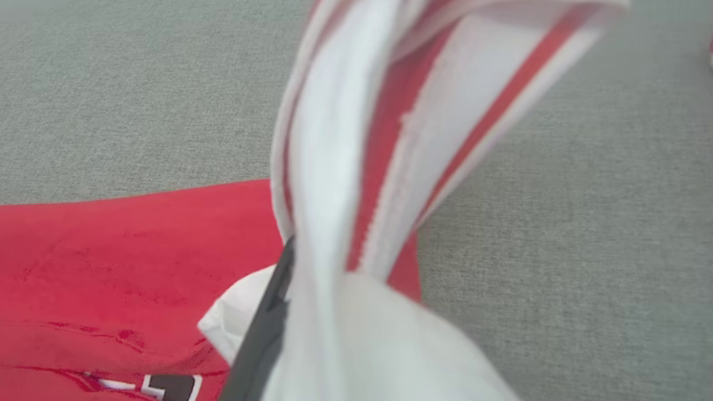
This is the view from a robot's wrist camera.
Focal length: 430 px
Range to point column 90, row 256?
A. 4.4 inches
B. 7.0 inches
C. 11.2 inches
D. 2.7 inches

B

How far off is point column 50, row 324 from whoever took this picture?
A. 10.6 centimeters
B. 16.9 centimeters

B

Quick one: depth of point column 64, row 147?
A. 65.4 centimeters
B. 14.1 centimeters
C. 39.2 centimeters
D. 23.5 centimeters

D

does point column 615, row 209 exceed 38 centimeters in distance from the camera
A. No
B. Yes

A

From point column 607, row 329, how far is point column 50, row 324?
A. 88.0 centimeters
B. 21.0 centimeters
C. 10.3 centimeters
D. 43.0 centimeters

B

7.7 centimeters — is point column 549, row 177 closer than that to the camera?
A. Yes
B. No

B

